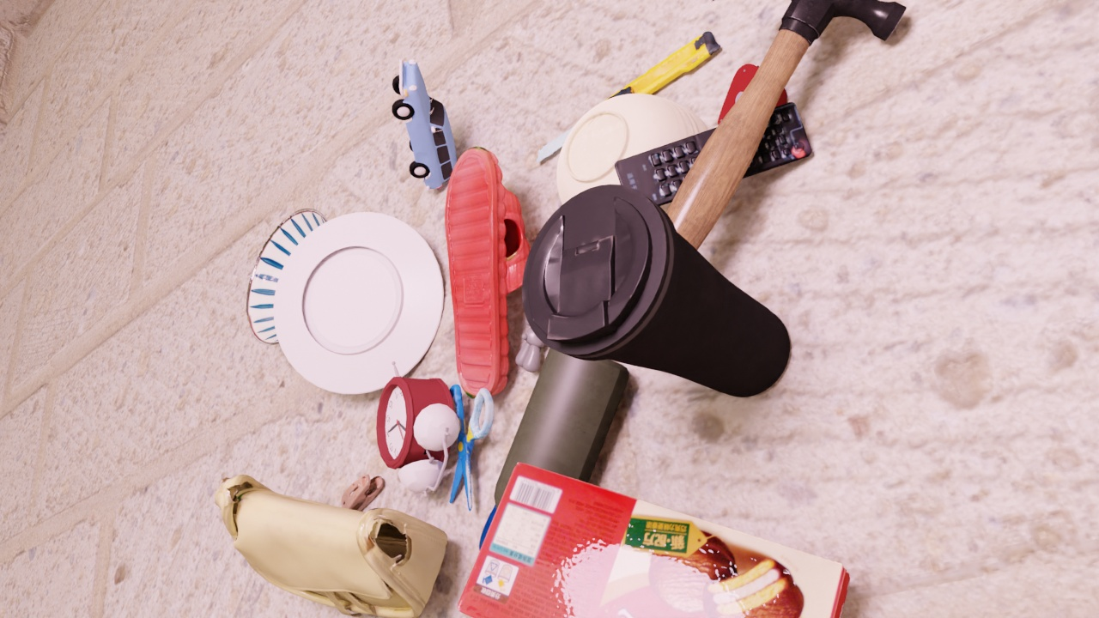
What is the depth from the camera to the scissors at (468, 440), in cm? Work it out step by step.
Edges: (471, 396), (471, 510)
True size parallel to the image plane ~ 10.8 cm
Apparent size = 510 - 396 = 114 px
Focal length ~ 790 px
Depth = focal length * true size / apparent size = 790 * 10.8 / 114 = 74.8 cm
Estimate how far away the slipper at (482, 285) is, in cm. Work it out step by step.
Edges: (477, 147), (496, 395)
True size parallel to the image plane ~ 24.6 cm
Apparent size = sqrt((496 - 477)**2 + (395 - 147)**2) = 249 px
Depth = focal length * true size / apparent size = 790 * 24.6 / 249 = 78.0 cm
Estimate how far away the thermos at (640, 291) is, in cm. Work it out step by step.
Edges: (522, 278), (791, 342)
True size parallel to the image plane ~ 18.7 cm
Apparent size = sqrt((791 - 522)**2 + (342 - 278)**2) = 277 px
Depth = focal length * true size / apparent size = 790 * 18.7 / 277 = 53.3 cm
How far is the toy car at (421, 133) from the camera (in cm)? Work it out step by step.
Edges: (404, 60), (441, 187)
True size parallel to the image plane ~ 14.6 cm
Apparent size = sqrt((441 - 404)**2 + (187 - 60)**2) = 132 px
Depth = focal length * true size / apparent size = 790 * 14.6 / 132 = 87.4 cm
